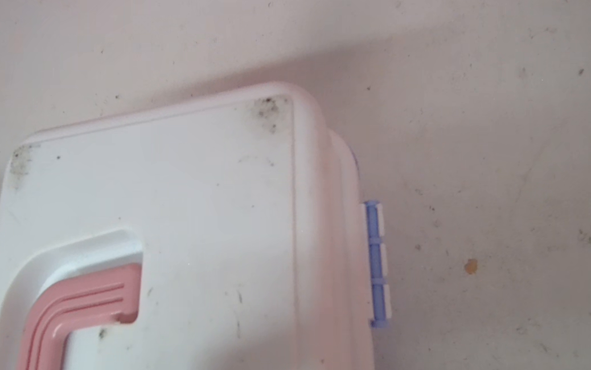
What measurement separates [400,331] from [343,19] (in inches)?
8.02

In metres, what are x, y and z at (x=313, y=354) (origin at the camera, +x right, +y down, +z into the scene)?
(0.004, 0.044, 0.104)

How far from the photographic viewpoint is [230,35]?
12.53 inches

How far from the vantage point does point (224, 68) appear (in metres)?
0.308

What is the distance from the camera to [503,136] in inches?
9.76

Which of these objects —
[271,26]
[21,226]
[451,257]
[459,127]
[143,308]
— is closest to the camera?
[143,308]

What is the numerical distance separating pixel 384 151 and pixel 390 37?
79 mm

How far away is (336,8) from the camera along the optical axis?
0.998 ft

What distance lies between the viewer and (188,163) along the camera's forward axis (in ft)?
0.431

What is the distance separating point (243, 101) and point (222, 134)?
13 mm

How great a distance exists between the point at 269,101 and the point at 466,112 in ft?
0.539

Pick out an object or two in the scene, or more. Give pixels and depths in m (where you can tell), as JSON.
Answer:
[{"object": "blue hinge", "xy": [375, 267]}, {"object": "pink handle", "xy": [50, 361], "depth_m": 0.122}]

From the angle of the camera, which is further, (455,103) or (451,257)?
(455,103)

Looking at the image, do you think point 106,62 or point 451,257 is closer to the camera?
point 451,257

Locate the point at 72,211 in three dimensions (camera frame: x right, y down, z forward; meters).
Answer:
(-0.086, 0.009, 0.134)

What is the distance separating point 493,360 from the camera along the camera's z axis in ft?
0.682

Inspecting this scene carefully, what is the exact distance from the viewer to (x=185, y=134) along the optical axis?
0.136 meters

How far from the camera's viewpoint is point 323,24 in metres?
0.302
